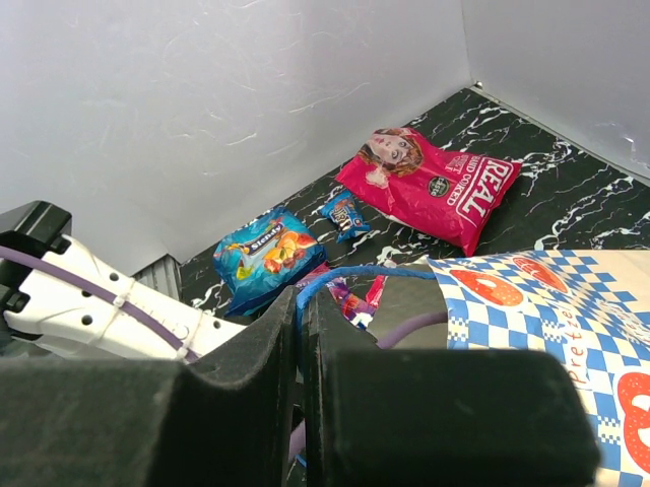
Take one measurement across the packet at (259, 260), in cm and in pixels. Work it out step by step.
True size: about 16.0 cm
Endpoints: (228, 284), (305, 226)
Size in pixels = sqrt((305 - 228)^2 + (284 - 226)^2) = 96 px
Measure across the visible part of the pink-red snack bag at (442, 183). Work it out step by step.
True size: about 21.4 cm
Endpoints: (366, 143), (492, 209)
Size in pixels = sqrt((492 - 366)^2 + (209 - 143)^2) = 142 px
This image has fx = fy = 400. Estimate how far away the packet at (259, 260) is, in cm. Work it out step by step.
Distance from the camera = focal length * true size / size in pixels = 400 * 16.0 / 96 = 66.7 cm
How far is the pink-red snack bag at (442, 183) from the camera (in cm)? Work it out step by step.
Distance from the camera = focal length * true size / size in pixels = 400 * 21.4 / 142 = 60.3 cm
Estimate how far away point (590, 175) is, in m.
0.589
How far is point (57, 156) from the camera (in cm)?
63.5
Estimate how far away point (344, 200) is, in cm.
71.3
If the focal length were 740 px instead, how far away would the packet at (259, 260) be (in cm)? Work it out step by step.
Distance from the camera = focal length * true size / size in pixels = 740 * 16.0 / 96 = 123.3 cm
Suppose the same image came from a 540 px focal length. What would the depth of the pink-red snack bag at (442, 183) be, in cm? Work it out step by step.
Distance from the camera = focal length * true size / size in pixels = 540 * 21.4 / 142 = 81.4 cm
